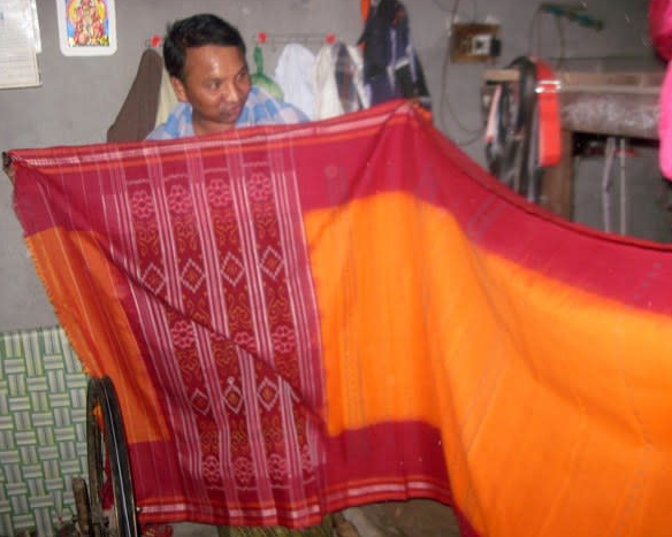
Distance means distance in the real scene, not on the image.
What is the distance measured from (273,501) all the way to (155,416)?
471 millimetres

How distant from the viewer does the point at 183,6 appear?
2465 millimetres

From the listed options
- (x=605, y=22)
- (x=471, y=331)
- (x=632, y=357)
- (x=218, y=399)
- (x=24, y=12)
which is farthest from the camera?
(x=605, y=22)

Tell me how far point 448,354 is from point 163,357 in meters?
0.88

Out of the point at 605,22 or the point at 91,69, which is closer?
the point at 91,69

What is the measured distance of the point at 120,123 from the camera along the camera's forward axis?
8.09ft

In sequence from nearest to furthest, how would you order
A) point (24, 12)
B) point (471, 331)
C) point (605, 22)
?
point (471, 331)
point (24, 12)
point (605, 22)

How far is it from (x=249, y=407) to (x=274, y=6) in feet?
5.45

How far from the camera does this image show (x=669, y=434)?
1.07 meters

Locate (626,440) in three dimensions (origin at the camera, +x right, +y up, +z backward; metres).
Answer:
(0.55, -0.33, -1.16)

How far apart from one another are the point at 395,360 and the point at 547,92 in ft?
3.50

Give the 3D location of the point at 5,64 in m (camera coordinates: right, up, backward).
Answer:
(-1.26, 0.78, -2.33)

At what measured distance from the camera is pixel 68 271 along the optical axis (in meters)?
1.80

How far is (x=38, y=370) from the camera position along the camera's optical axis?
254 cm

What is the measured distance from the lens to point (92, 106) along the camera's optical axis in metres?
2.46

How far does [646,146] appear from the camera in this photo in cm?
342

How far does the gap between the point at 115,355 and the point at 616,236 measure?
57.2 inches

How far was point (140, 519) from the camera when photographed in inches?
79.7

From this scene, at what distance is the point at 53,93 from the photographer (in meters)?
2.41

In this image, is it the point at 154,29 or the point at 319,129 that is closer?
the point at 319,129

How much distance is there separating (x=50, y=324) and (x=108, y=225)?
1.02 m

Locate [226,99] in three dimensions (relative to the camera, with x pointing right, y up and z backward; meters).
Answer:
(-0.44, 0.67, -2.44)
